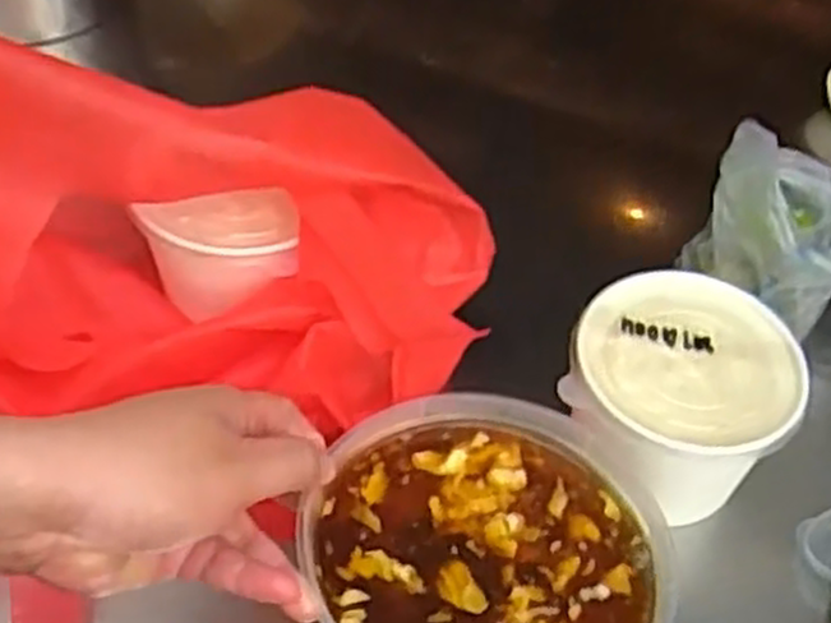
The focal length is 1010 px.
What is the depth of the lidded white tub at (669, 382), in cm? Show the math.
Endpoints: (604, 287), (758, 463)
True size ≈ 11.5 cm
Size in pixels = √((758 - 604)² + (463 - 287)²) = 234 px
Depth = focal length · true size / size in pixels = 1010 · 11.5 / 234 = 49.6 cm
